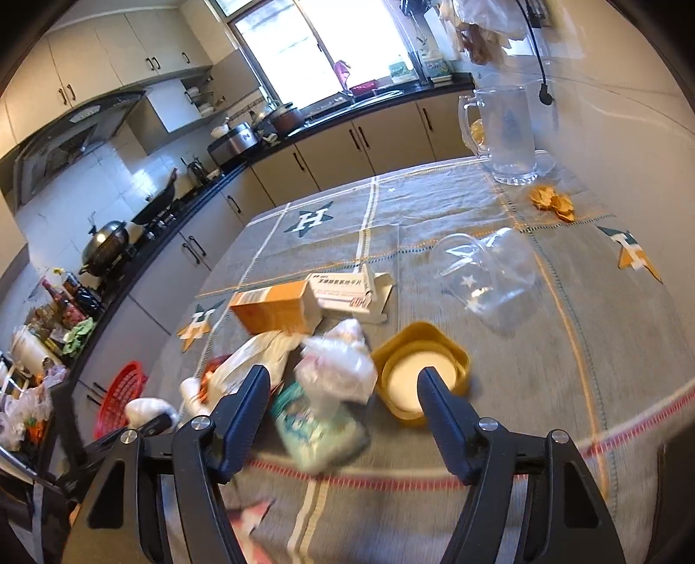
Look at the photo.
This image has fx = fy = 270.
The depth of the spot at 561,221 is 230 millimeters.
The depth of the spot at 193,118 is 1312 millimeters.
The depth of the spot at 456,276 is 249 millimeters.
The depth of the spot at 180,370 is 325 millimeters.
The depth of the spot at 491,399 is 159 millimeters.
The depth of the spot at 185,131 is 1439 millimeters.
